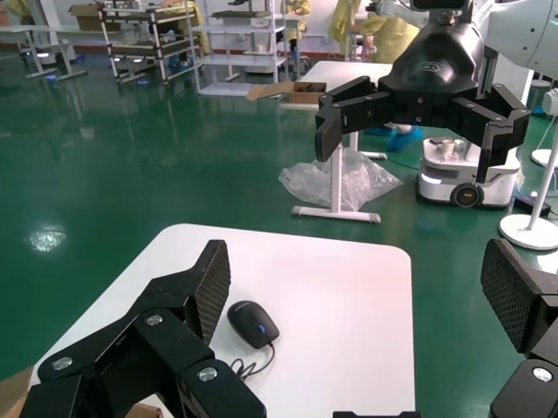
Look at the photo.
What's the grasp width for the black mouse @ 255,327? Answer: Something like 2.1 in.
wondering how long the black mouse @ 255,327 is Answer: That's around 3.1 in.
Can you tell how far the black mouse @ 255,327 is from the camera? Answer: Looks like 24.0 in.
